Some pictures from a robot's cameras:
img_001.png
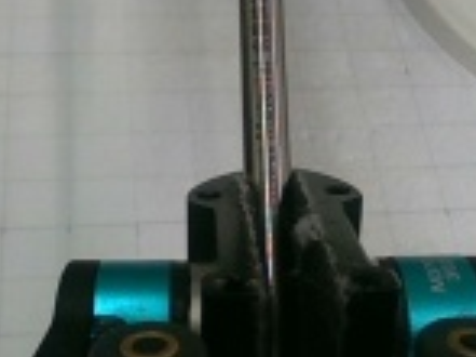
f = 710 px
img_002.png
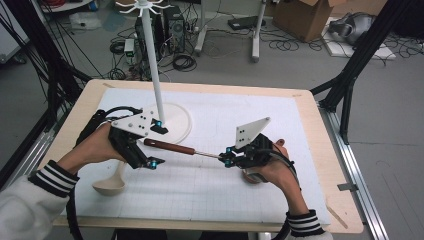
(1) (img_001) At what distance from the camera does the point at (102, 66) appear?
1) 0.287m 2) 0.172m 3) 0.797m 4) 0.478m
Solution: 1
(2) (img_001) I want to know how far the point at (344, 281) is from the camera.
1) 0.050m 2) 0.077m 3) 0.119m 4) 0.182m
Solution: 2
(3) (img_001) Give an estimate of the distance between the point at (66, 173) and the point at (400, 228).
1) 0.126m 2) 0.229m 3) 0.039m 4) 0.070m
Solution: 1
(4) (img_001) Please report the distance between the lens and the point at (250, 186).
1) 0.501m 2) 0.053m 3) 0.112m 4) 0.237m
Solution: 3
